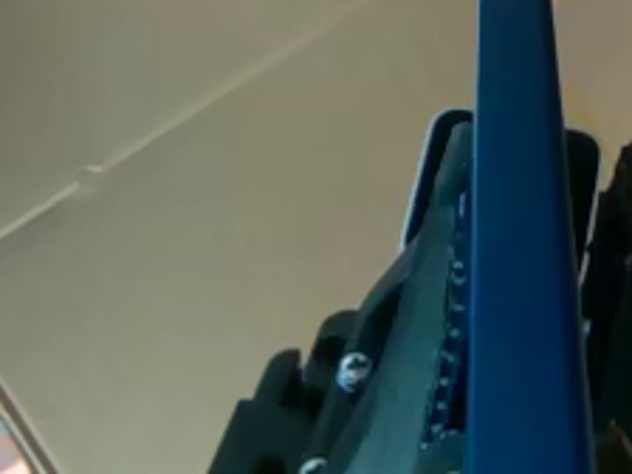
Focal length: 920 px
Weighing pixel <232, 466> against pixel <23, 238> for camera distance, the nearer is pixel <232, 466>.
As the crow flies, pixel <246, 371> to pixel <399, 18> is 35.1 centimeters.
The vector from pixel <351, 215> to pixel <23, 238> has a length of 28.8 centimeters.
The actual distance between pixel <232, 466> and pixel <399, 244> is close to 67.1 centimeters.
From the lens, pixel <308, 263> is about 84.9 centimeters away.
